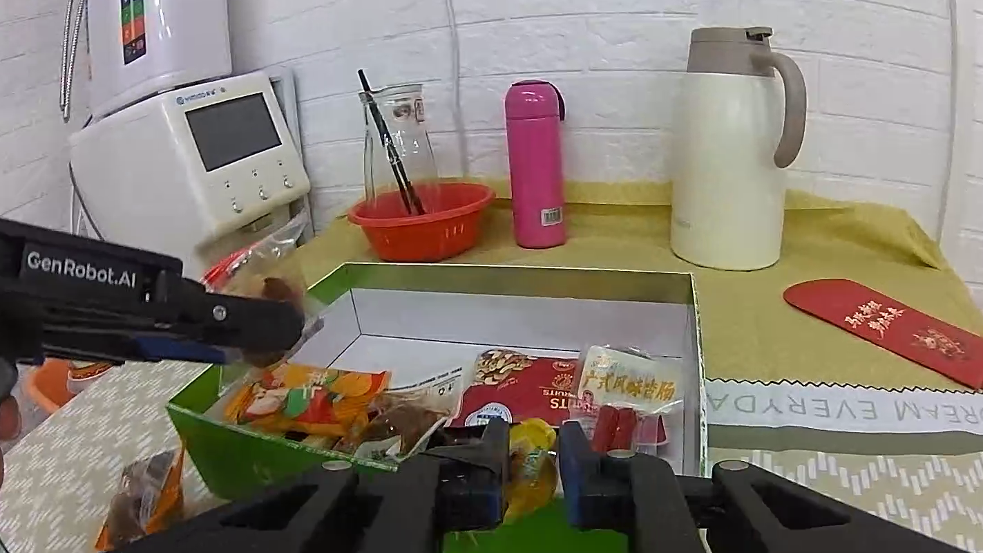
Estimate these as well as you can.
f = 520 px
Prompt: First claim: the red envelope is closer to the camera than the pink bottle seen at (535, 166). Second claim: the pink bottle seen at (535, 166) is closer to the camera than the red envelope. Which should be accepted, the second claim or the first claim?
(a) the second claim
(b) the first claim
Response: (b) the first claim

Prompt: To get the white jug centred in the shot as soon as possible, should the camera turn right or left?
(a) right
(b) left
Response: (a) right

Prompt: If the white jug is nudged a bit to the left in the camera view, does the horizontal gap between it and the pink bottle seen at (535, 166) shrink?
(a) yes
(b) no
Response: (a) yes

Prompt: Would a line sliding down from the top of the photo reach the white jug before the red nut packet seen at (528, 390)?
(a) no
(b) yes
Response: (b) yes

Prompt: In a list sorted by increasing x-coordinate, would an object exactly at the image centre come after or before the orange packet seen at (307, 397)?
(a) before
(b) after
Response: (b) after

